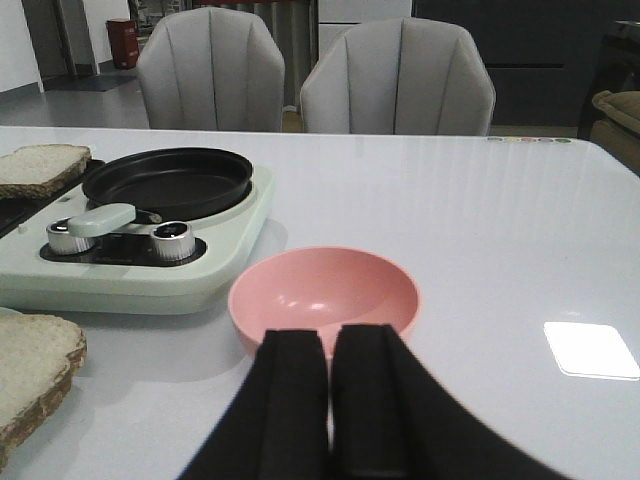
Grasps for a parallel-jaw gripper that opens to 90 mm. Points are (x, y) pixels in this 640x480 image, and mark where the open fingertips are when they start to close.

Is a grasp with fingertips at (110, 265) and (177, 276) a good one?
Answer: No

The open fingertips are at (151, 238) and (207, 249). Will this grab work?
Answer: Yes

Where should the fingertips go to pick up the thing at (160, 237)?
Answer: [[138, 252], [209, 242]]

